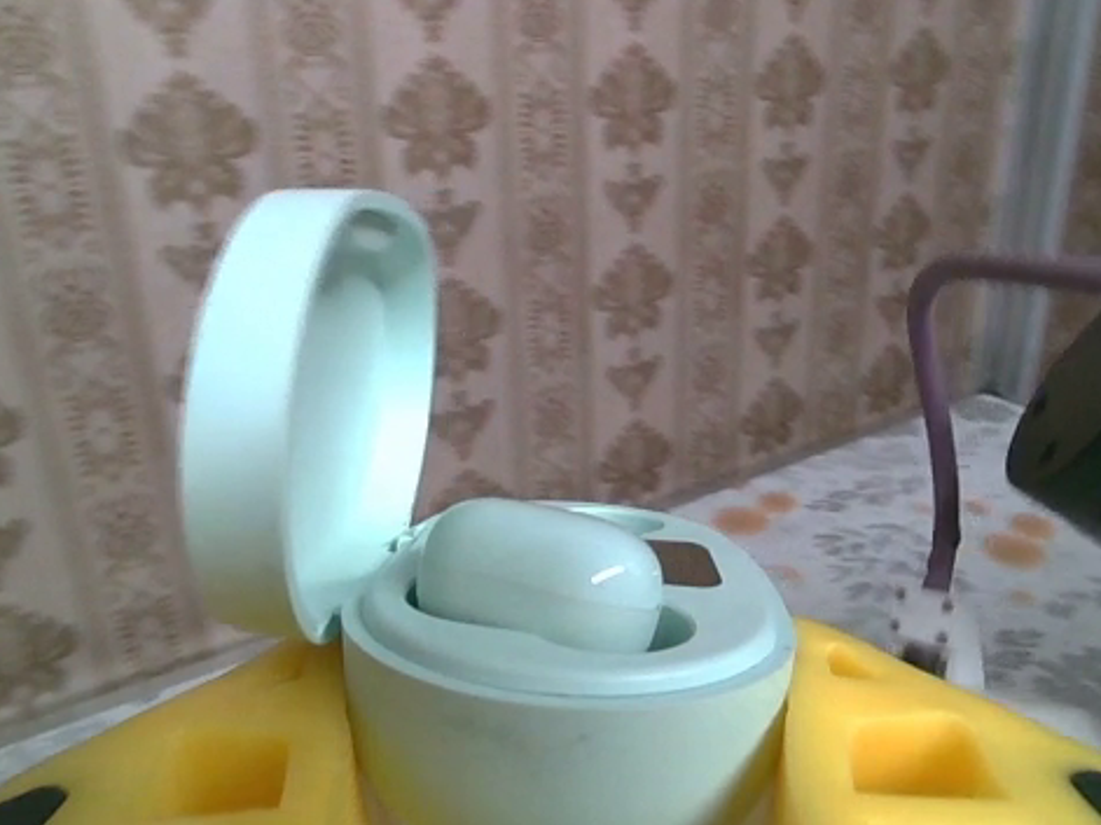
> Which half of the frame is the worse place to drop a tool that must not touch the lid, right or left?
Left.
> If this image were mirrored left-to-right, would the seated earbud at (557, 576) then be to the left or right of the lid?
Left.
